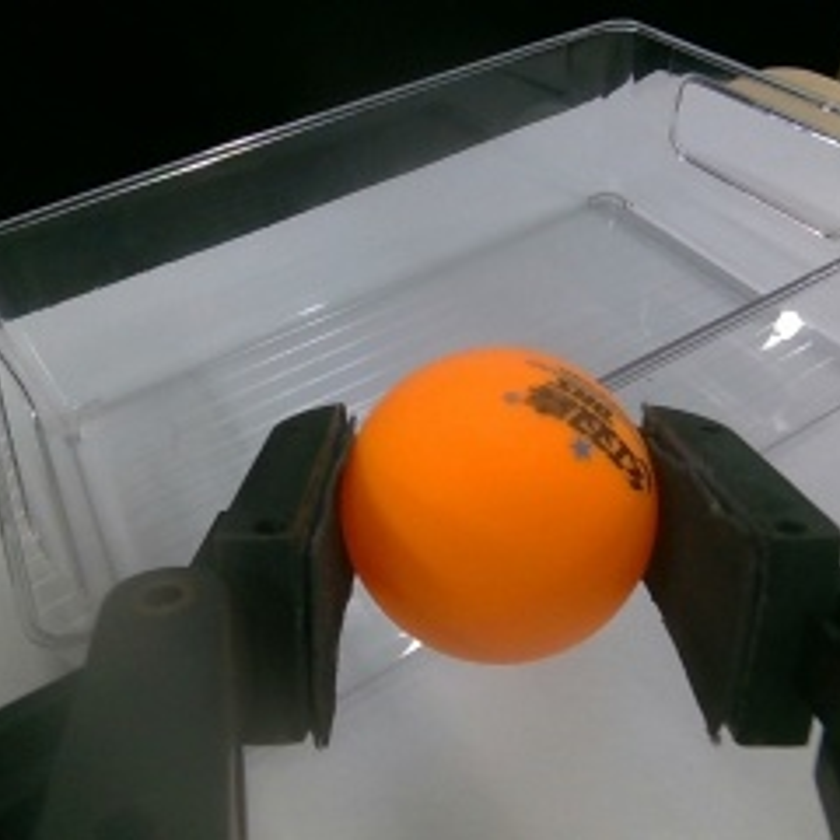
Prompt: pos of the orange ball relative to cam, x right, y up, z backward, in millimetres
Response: (7, -6, -77)

